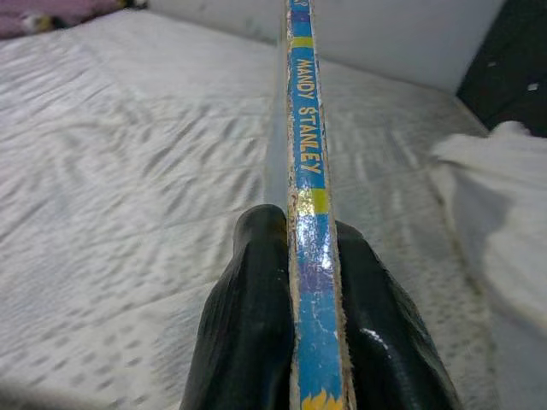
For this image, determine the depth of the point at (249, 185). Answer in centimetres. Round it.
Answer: About 56 cm
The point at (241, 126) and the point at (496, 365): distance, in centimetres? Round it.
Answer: About 58 cm
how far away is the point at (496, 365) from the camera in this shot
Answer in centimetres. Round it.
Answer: About 37 cm
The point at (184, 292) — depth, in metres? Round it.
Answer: About 0.38 m
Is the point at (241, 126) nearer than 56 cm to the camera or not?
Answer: No
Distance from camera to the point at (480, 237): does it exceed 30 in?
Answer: No
